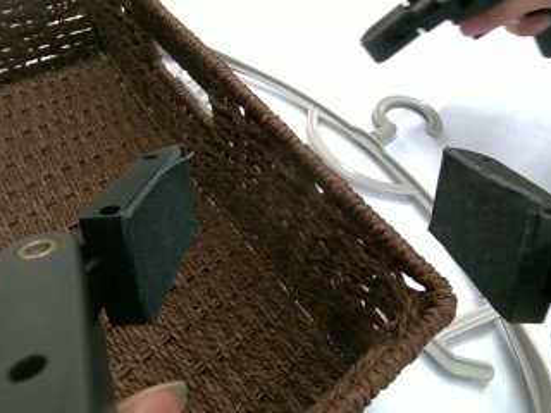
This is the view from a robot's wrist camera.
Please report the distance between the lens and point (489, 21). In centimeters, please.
24.3
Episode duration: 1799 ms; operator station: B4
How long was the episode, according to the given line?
1799 ms
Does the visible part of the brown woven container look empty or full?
Empty
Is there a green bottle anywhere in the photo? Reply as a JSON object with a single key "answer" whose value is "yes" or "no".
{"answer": "no"}
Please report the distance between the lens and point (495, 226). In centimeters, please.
8.5
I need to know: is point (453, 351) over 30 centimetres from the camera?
No
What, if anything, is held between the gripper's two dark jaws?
Nothing gripped yet
